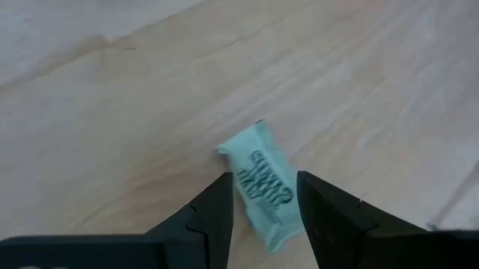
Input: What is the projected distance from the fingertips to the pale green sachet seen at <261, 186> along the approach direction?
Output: 0.9 cm more.
